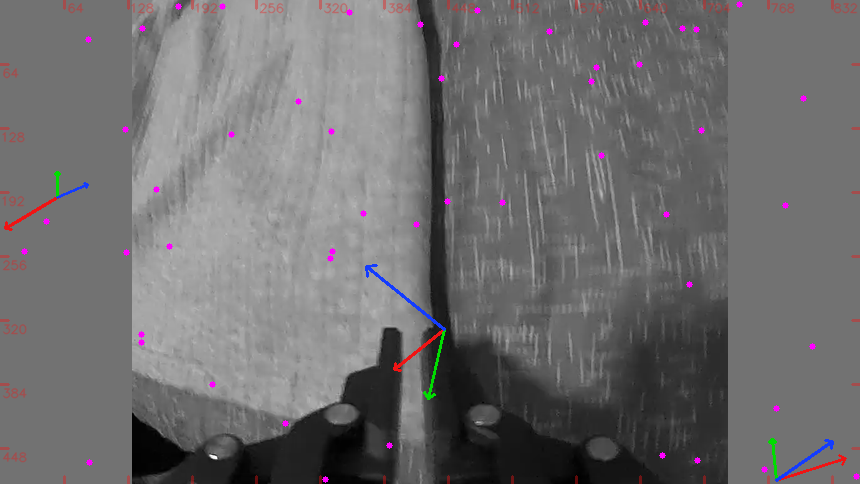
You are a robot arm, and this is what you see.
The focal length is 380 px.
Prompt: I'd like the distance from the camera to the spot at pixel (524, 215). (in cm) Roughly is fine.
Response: approximately 16 cm

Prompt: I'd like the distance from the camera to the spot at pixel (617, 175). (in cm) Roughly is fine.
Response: approximately 14 cm

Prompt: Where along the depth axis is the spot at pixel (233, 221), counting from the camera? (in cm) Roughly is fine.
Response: approximately 22 cm

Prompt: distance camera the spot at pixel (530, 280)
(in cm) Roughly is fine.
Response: approximately 15 cm

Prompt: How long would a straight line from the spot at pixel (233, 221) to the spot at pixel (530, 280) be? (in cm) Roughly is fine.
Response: approximately 18 cm

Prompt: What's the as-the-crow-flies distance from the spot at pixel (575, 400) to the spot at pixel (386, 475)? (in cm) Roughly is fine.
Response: approximately 9 cm

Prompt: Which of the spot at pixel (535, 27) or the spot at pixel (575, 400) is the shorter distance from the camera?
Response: the spot at pixel (575, 400)

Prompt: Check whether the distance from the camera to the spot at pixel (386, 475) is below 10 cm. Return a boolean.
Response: true

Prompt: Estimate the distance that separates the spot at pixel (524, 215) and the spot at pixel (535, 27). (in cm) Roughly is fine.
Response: approximately 12 cm

